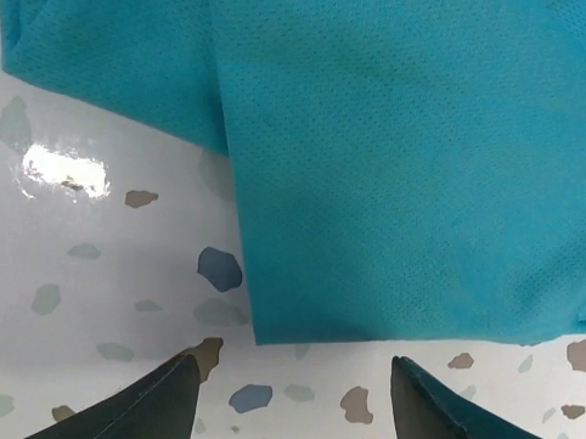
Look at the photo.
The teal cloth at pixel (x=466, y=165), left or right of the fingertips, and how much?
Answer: right 0.050m
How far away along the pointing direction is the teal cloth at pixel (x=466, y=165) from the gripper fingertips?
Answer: 0.035m
